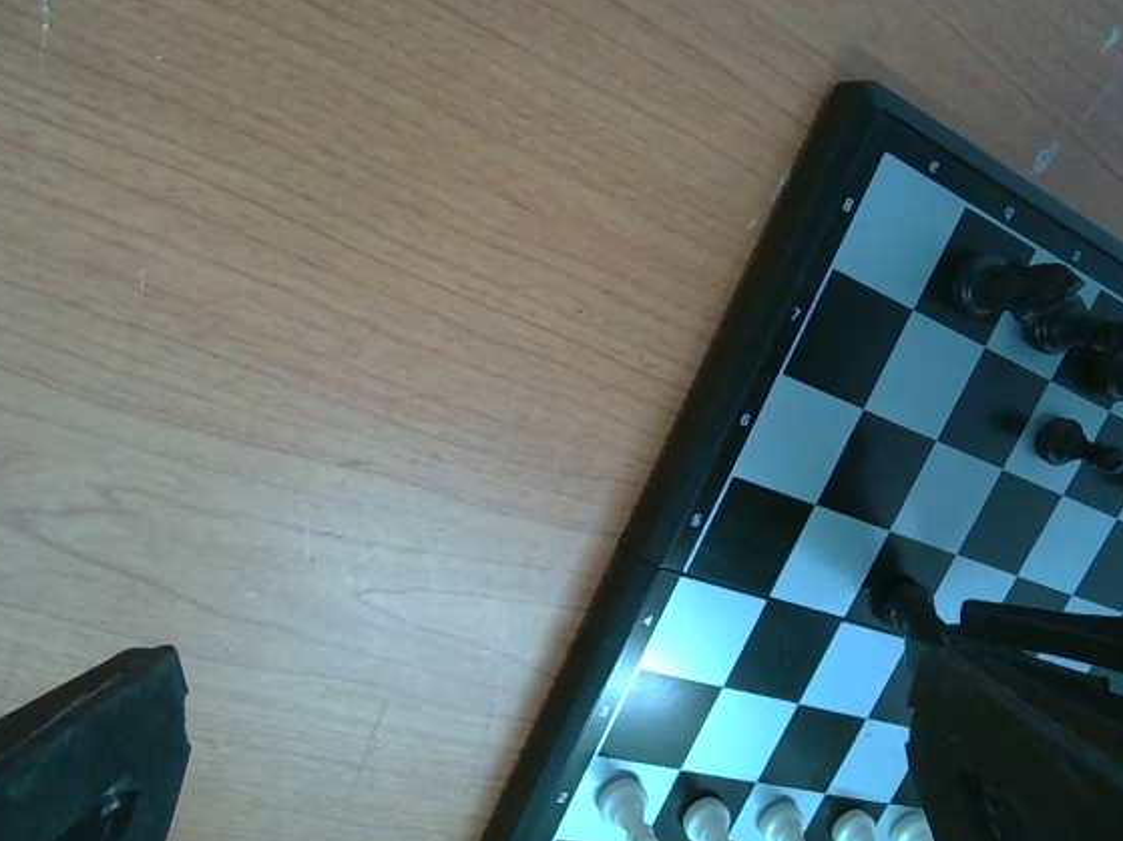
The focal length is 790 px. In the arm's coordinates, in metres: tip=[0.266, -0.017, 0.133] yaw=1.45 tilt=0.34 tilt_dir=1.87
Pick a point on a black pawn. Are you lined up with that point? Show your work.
Black pawn: at (1061, 440)
Going straight down, the gripper lands at: (404, 415)
Error right in the image ~ 0.204 m
Error up in the image ~ -0.021 m
Image right, in the arm's axes = (cos(yaw), sin(yaw)) = (cos(1.45), sin(1.45)) = (0.121, 0.993)
Image up, in the arm's axes = (-sin(yaw), cos(yaw)) = (-0.993, 0.121)
Move = error right * image right + error up * image up = 0.204 * (0.121, 0.993) + (-0.021) * (-0.993, 0.121) = (0.046, 0.200) m
New position = tip + move = (0.266, -0.017) + (0.046, 0.200) = (0.312, 0.183) m
Distance to move = sqrt(0.046**2 + 0.200**2) = 0.205 m
Lined up (within 0.02 m)? 0.205 >= 0.02, so no
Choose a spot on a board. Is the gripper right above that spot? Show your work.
Board: at (852, 440)
Going straight down, the gripper lands at: (404, 415)
Error right in the image ~ 0.129 m
Error up in the image ~ -0.016 m
Image right, in the arm's axes = (cos(yaw), sin(yaw)) = (cos(1.45), sin(1.45)) = (0.121, 0.993)
Image up, in the arm's axes = (-sin(yaw), cos(yaw)) = (-0.993, 0.121)
Move = error right * image right + error up * image up = 0.129 * (0.121, 0.993) + (-0.016) * (-0.993, 0.121) = (0.031, 0.126) m
New position = tip + move = (0.266, -0.017) + (0.031, 0.126) = (0.297, 0.109) m
Distance to move = sqrt(0.031**2 + 0.126**2) = 0.130 m
Lined up (within 0.02 m)? 0.130 >= 0.02, so no
